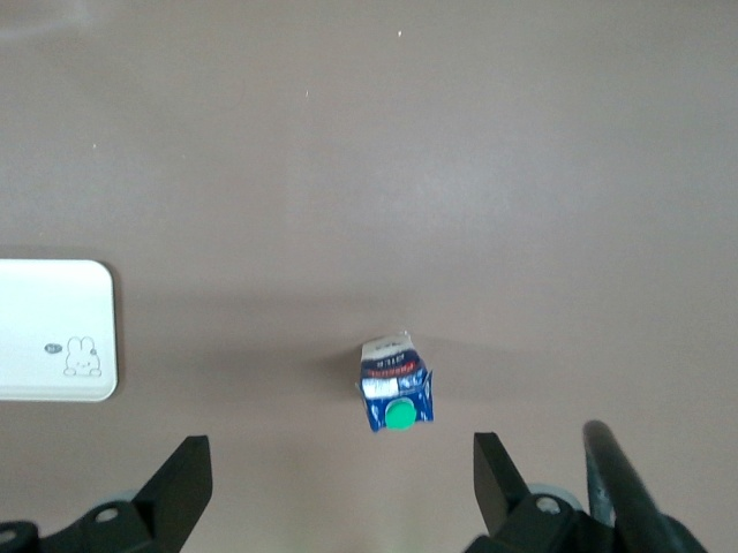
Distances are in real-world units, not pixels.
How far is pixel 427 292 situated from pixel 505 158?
0.741ft

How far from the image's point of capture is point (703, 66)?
2.057ft

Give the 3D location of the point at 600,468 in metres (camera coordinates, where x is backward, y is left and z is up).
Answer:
(-0.140, -0.072, -0.060)

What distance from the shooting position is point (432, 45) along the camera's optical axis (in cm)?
63.3

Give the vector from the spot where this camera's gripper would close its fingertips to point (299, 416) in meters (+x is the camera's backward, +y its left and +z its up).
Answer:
(-0.531, 0.102, -0.156)

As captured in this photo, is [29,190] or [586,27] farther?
[29,190]

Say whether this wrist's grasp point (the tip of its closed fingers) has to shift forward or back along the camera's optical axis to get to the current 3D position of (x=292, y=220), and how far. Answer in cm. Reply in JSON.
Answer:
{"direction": "forward", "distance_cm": 49.9}

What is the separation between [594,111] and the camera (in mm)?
637

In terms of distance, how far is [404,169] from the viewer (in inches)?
25.67

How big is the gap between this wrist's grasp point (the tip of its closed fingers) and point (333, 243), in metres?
0.52

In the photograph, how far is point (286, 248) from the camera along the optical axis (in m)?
0.67

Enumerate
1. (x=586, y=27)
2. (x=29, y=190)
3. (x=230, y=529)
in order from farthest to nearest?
1. (x=230, y=529)
2. (x=29, y=190)
3. (x=586, y=27)

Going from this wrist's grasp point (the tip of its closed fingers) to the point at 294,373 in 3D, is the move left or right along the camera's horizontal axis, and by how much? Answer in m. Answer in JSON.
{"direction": "left", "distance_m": 0.108}

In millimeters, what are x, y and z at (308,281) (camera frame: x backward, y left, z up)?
(-672, 95, -5)

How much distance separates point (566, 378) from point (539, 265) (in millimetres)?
180

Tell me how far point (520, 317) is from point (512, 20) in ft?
1.41

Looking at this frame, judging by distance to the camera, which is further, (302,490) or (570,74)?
(302,490)

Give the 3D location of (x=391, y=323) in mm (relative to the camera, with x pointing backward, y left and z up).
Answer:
(-677, -30, -68)

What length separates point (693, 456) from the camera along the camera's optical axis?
689mm

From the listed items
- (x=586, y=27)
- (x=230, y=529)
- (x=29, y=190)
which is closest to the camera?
(x=586, y=27)

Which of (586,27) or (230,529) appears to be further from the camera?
(230,529)

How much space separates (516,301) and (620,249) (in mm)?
172

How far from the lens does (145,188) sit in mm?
662

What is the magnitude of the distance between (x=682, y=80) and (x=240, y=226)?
2.202 ft

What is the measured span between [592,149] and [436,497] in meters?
0.58

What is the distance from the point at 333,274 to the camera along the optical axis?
2.200 ft

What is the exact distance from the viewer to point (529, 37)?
0.63 m
